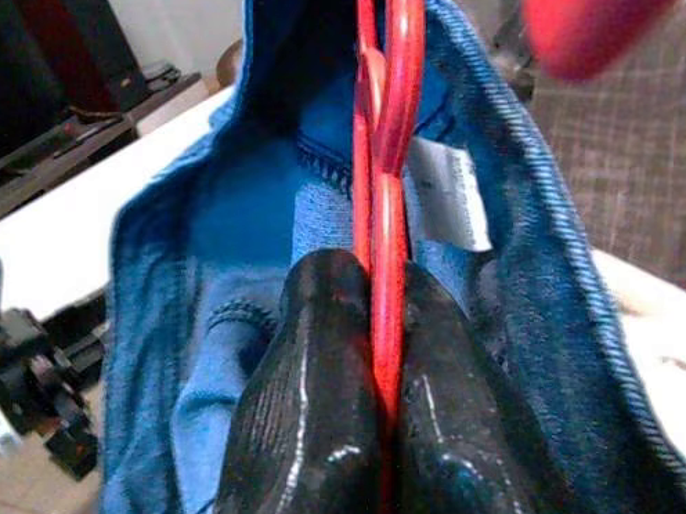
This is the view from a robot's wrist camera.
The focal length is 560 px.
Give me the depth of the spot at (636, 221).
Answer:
~53.4cm.
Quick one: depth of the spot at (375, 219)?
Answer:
~7.2cm.
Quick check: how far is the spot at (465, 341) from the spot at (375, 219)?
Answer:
~1.9cm.
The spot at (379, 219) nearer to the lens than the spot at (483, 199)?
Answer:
Yes.
